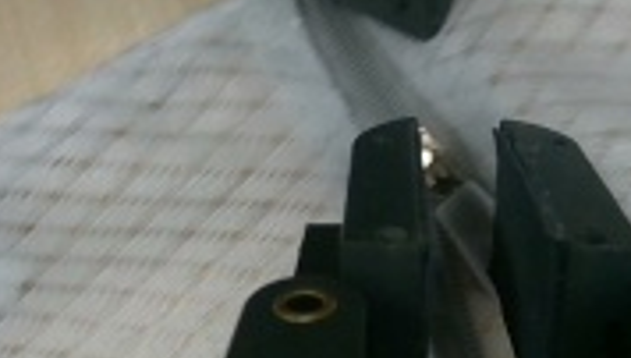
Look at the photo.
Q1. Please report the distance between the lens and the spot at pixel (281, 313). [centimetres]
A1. 6.8 centimetres

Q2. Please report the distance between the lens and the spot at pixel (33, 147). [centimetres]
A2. 13.4 centimetres

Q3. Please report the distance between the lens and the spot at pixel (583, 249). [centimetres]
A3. 6.8 centimetres

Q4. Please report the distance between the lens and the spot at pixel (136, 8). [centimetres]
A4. 13.6 centimetres

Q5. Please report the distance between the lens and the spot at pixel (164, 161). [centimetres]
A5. 12.9 centimetres

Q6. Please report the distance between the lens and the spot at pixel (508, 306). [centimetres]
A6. 8.4 centimetres

